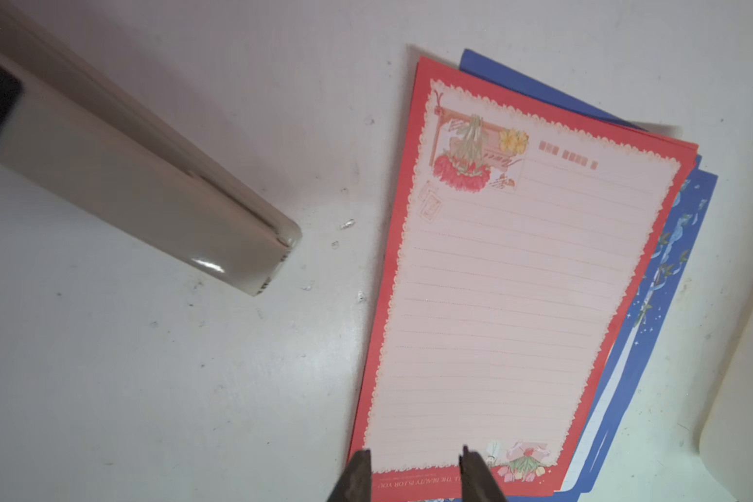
- From end to end, how long is the red-bordered sheet, in inches? Round it.
- ~10 in.
- Find the distance between the grey stapler seen at [148, 202] and the red-bordered sheet seen at [510, 302]. I need it in inches. Round it.
- ~7 in.
